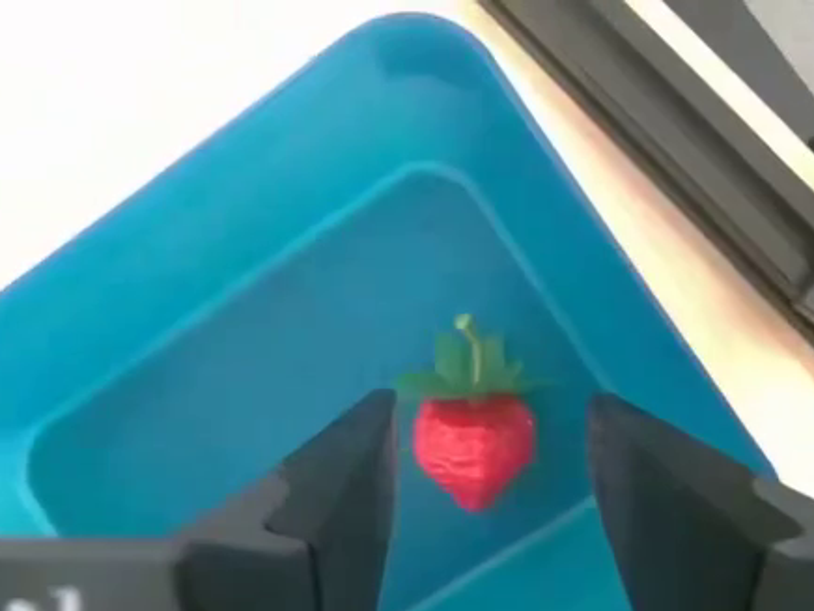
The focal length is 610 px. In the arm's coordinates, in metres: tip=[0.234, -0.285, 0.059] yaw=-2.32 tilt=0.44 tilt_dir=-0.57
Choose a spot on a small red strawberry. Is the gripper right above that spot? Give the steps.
Small red strawberry: pixel (475, 426)
Spot straight below the gripper: (488, 419)
Offset right in the picture ~ -0.003 m
Offset up in the picture ~ -0.001 m
Picture right, in the arm's axes = (cos(yaw), sin(yaw)) = (cos(-2.32), sin(-2.32)) = (-0.681, -0.732)
Picture up, in the arm's axes = (-sin(yaw), cos(yaw)) = (0.732, -0.681)
Move = offset right * picture right + offset up * picture up = -0.003 * (-0.681, -0.732) + (-0.001) * (0.732, -0.681) = (0.001, 0.003) m
Target = tip + move = (0.234, -0.285) + (0.001, 0.003) = (0.235, -0.282) m
Distance to move = sqrt(0.001**2 + 0.003**2) = 0.003 m
Lined up (within 0.02 m)? 0.003 < 0.02, so yes
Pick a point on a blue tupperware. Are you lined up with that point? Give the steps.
Blue tupperware: pixel (374, 212)
Spot straight below the gripper: (488, 419)
Offset right in the picture ~ -0.034 m
Offset up in the picture ~ 0.060 m
Picture right, in the arm's axes = (cos(yaw), sin(yaw)) = (cos(-2.32), sin(-2.32)) = (-0.681, -0.732)
Picture up, in the arm's axes = (-sin(yaw), cos(yaw)) = (0.732, -0.681)
Move = offset right * picture right + offset up * picture up = -0.034 * (-0.681, -0.732) + 0.060 * (0.732, -0.681) = (0.067, -0.016) m
Target = tip + move = (0.234, -0.285) + (0.067, -0.016) = (0.301, -0.301) m
Distance to move = sqrt(0.067**2 + (-0.016)**2) = 0.069 m
Lined up (within 0.02 m)? 0.069 >= 0.02, so no
